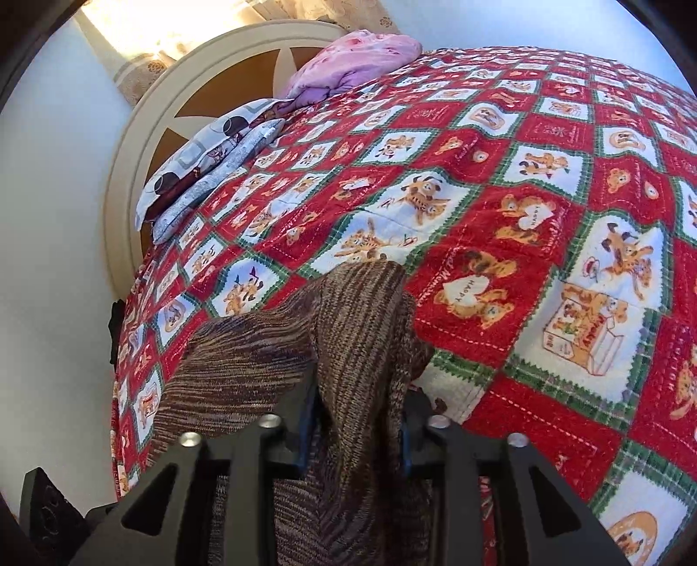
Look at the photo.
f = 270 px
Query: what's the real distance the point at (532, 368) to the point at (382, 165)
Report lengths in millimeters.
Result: Roughly 263 mm
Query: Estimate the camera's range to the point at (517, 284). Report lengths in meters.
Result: Roughly 0.138 m
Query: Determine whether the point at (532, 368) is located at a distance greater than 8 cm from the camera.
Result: Yep
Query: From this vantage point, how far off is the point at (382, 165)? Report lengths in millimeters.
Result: Roughly 282 mm
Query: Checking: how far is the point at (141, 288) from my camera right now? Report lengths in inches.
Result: Roughly 24.9 in
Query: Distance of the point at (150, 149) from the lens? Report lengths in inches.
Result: Roughly 27.0 in
